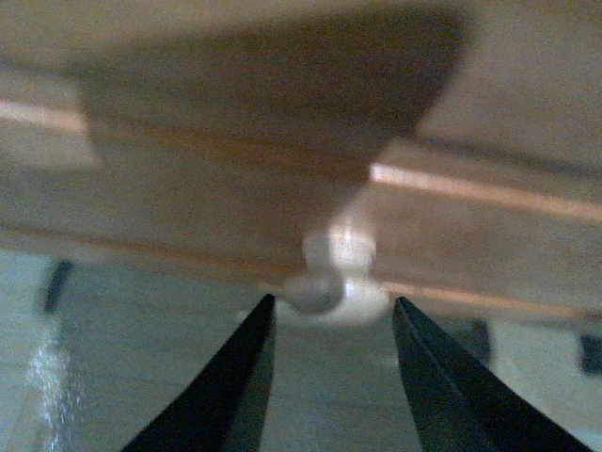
Estimate the camera's range to the knob at (338, 282). I need it in cm. Round it. Just the number.
Answer:
9
